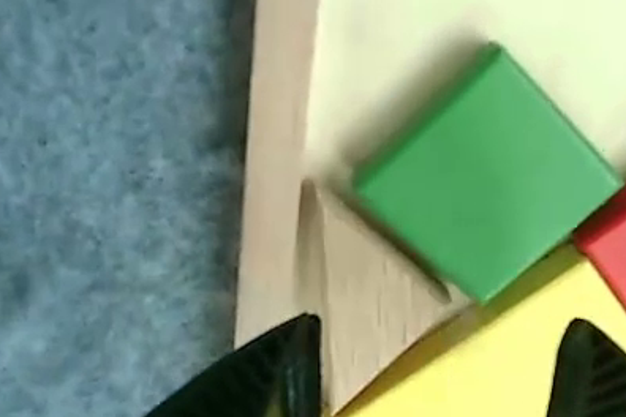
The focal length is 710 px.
Input: Is the green square at pixel column 492, row 179's width under 0.87 inches?
Output: no
Input: Quick one: depth of the yellow triangle at pixel column 467, row 395? Round it.
Output: approximately 6 inches
Input: Give the depth of the green square at pixel column 492, row 179 relative to the camera. Round it.
Output: approximately 5 inches
